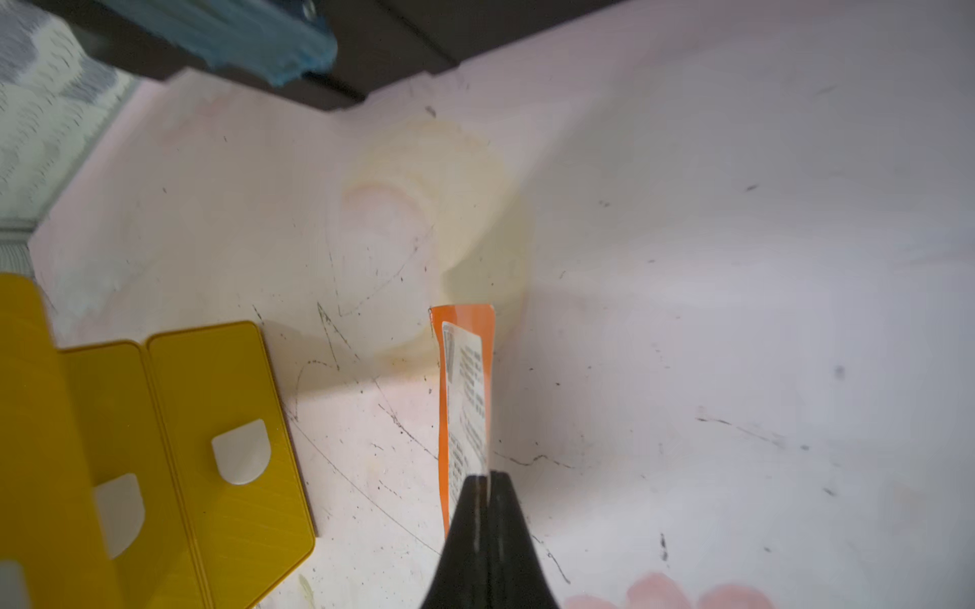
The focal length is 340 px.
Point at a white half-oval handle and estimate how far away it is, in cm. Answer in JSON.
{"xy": [241, 447], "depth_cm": 25.2}
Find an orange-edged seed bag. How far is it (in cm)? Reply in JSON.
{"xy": [472, 394], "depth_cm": 11.1}
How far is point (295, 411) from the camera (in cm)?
28.4
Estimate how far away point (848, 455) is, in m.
0.130
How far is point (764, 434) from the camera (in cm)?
14.1
